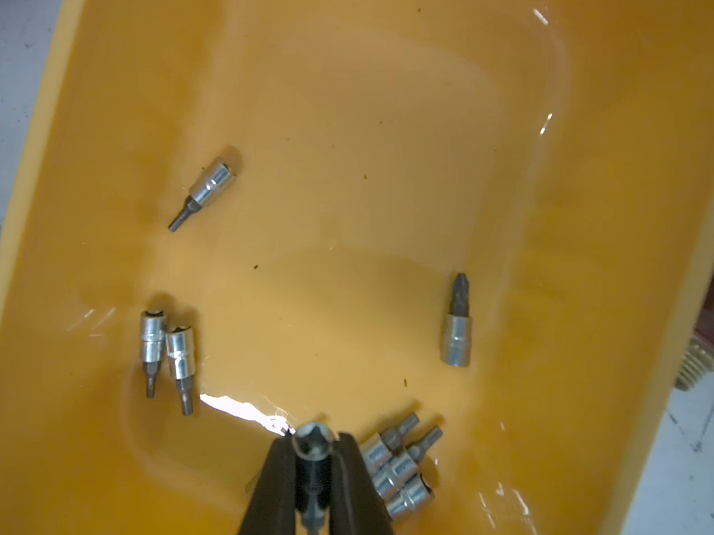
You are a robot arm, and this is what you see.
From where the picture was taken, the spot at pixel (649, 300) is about 104 millimeters away.
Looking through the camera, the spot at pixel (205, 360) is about 154 millimeters away.
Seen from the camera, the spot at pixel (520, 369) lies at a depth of 143 millimeters.
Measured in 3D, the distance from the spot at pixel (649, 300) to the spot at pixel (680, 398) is 98 millimeters.
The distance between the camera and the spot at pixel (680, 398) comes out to 173 millimeters.
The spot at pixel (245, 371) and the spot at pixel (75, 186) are 91 millimeters apart.
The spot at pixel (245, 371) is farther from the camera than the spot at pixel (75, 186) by 59 millimeters.
